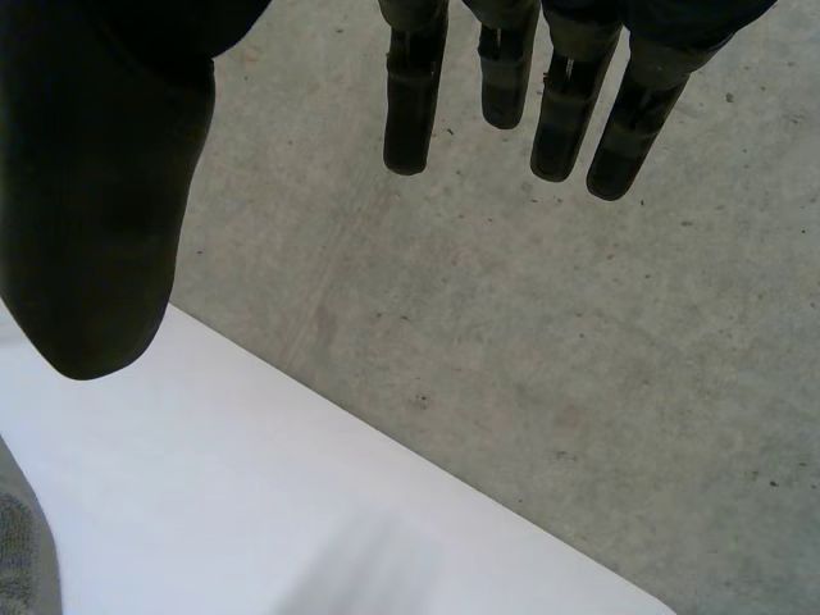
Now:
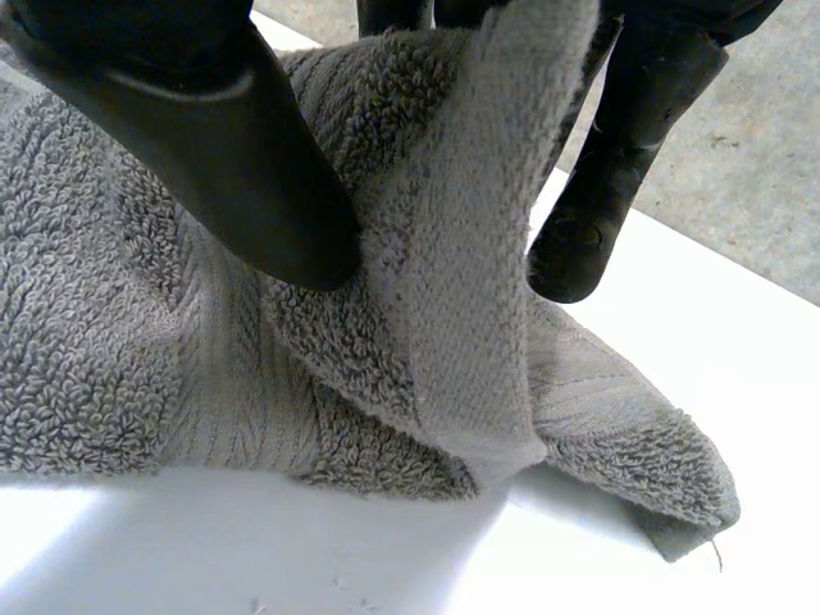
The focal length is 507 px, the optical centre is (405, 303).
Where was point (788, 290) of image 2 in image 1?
[636, 583]
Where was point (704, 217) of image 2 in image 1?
[559, 515]
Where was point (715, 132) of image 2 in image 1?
[558, 448]
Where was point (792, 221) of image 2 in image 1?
[627, 523]
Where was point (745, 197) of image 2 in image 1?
[588, 501]
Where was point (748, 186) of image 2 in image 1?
[589, 492]
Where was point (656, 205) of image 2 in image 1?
[520, 502]
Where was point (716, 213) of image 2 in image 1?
[568, 512]
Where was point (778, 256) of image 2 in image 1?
[622, 553]
